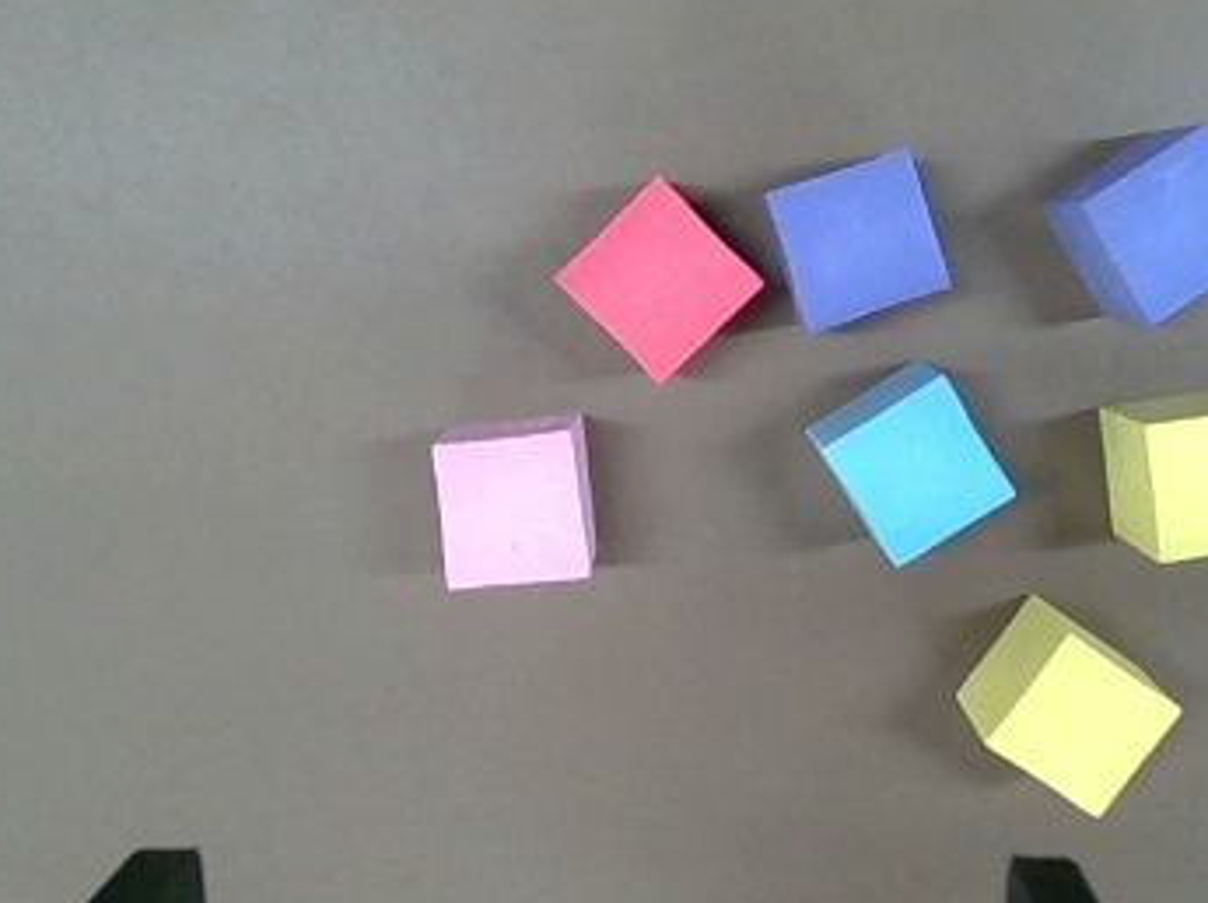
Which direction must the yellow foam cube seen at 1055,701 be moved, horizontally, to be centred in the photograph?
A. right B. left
B. left
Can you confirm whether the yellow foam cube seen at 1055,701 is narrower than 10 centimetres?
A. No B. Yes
B. Yes
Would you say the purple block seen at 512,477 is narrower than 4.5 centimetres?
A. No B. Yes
A. No
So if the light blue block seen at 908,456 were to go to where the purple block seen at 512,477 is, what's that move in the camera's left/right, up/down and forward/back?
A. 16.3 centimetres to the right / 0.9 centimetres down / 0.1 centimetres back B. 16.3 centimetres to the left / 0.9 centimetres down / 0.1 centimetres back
B. 16.3 centimetres to the left / 0.9 centimetres down / 0.1 centimetres back
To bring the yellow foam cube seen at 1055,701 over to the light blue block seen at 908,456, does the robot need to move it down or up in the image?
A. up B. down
A. up
